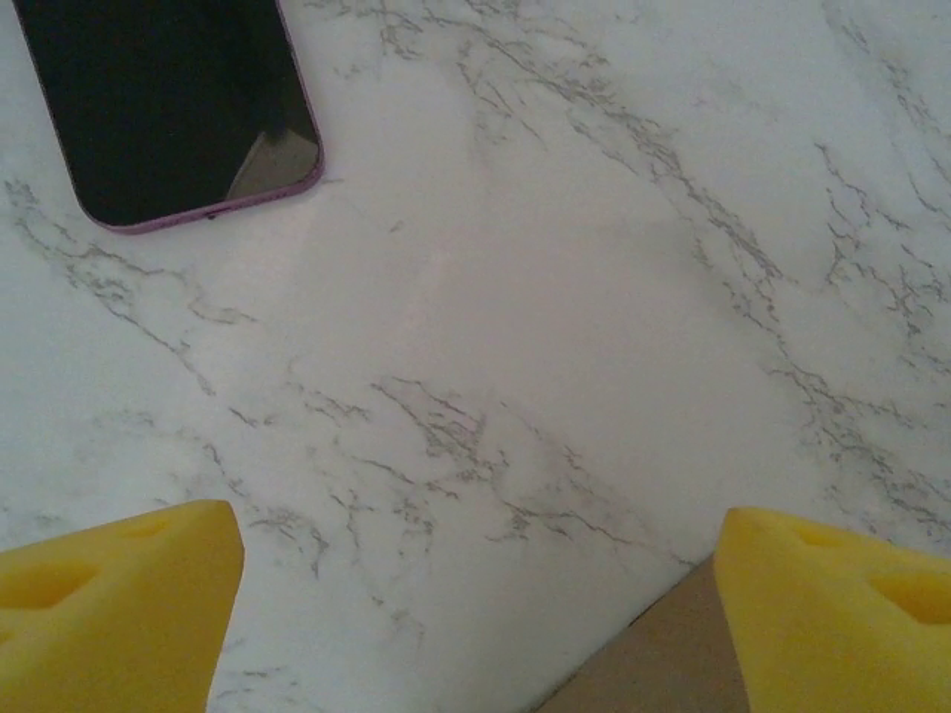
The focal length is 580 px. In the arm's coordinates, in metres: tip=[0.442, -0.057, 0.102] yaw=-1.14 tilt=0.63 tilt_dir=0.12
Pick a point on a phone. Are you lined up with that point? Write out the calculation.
Phone: at (164, 104)
Spot straight below the gripper: (419, 470)
Offset right in the picture ≈ -0.078 m
Offset up in the picture ≈ 0.108 m
Picture right, in the arm's axes = (cos(yaw), sin(yaw)) = (cos(-1.14), sin(-1.14)) = (0.418, -0.909)
Picture up, in the arm's axes = (-sin(yaw), cos(yaw)) = (0.909, 0.418)
Move = offset right × picture right + offset up × picture up = -0.078 × (0.418, -0.909) + 0.108 × (0.909, 0.418) = (0.066, 0.116) m
Target = tip + move = (0.442, -0.057) + (0.066, 0.116) = (0.508, 0.059) m
Length of the move = √(0.066² + 0.116²) = 0.133 m
Lined up (within 0.02 m)? 0.133 ≥ 0.02, so no
